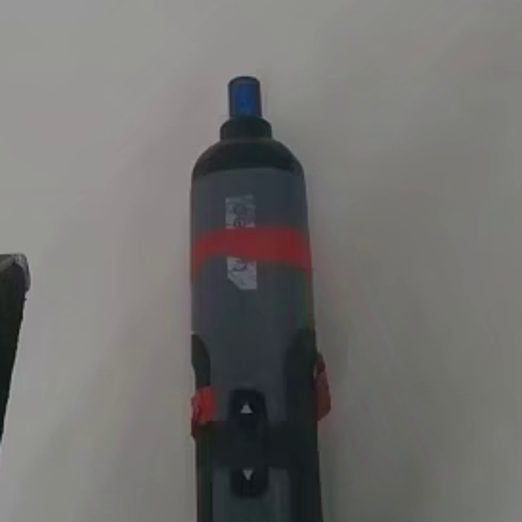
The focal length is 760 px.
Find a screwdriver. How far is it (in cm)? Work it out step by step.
Pixel: (255, 377)
Edge pixels: (193, 371), (325, 370)
Apparent span = √((325 - 193)² + (371 - 370)²) = 132 px
Actual span ≈ 3.0 cm
Distance from the camera = focal length · actual span / apparent span = 760 · 3.0 / 132 = 17.3 cm
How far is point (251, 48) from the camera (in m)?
0.23
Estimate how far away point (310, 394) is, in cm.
16.8
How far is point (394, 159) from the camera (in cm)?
20.4
